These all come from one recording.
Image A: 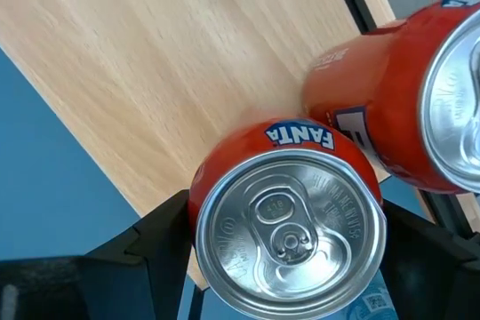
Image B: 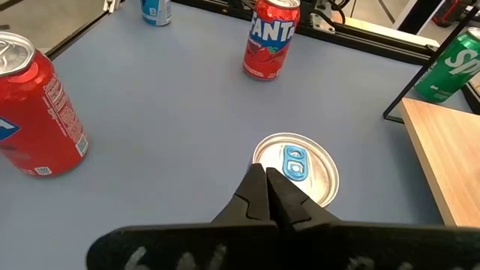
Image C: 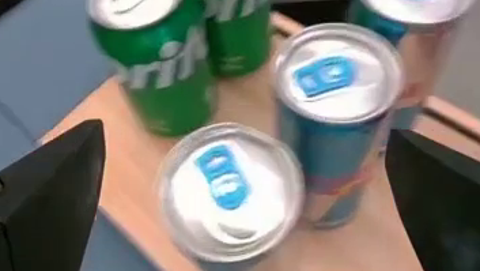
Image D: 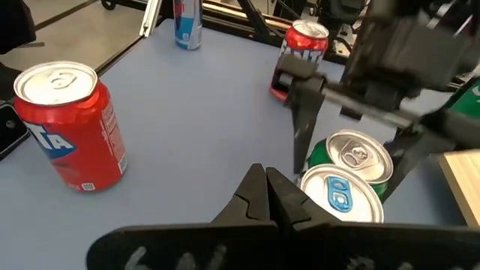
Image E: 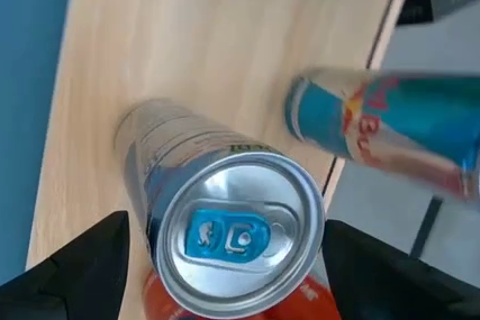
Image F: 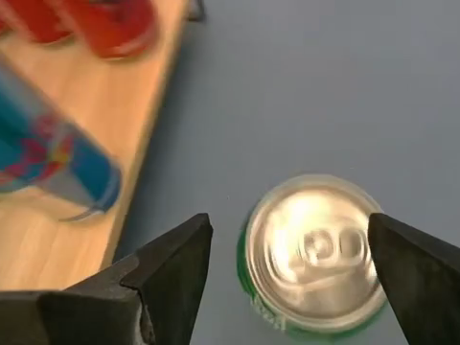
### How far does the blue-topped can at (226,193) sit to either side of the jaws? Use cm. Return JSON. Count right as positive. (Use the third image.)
{"right_cm": -0.6}

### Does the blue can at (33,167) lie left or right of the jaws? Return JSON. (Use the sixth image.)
{"value": "left"}

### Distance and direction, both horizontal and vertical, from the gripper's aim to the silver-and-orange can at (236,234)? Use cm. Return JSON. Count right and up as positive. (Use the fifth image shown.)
{"right_cm": 0.1, "up_cm": 0.4}

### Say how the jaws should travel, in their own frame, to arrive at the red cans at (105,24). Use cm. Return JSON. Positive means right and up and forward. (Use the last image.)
{"right_cm": -11.9, "up_cm": 8.2, "forward_cm": 14.2}

